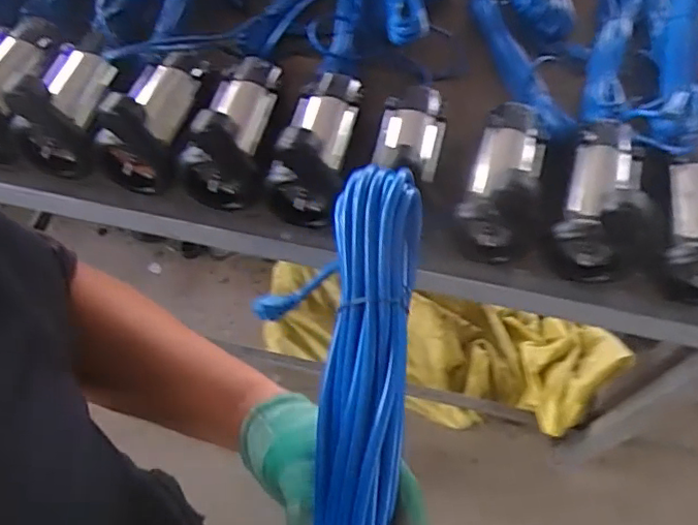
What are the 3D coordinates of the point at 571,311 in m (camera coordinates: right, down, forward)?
(0.314, 0.069, 0.819)

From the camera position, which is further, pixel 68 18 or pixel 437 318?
pixel 437 318

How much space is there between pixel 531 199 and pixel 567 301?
0.576 feet

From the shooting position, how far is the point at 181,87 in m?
0.892

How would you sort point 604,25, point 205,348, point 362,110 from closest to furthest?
1. point 205,348
2. point 362,110
3. point 604,25

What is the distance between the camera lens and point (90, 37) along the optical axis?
901mm

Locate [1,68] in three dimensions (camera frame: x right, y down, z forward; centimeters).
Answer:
(-54.1, -30.2, 90.5)

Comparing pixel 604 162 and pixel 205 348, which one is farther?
pixel 604 162

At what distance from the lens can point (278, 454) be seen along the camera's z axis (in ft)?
1.173

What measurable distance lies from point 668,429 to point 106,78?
4.576 feet

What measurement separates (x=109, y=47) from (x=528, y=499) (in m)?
1.289

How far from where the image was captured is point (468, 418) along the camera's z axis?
1427 mm

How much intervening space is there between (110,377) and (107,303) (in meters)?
0.057

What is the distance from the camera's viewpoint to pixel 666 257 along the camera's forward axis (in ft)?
2.480

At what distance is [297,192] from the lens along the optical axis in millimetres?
800

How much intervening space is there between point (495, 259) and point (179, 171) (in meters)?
0.464

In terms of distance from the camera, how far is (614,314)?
0.807m

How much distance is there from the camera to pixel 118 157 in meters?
0.831

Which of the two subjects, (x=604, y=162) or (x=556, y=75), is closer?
(x=604, y=162)

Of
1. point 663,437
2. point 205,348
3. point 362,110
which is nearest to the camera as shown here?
point 205,348

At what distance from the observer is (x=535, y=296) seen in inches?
31.90

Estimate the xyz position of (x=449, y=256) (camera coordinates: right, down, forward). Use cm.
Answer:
(14.5, -0.8, 83.8)

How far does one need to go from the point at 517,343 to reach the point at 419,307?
0.261 meters
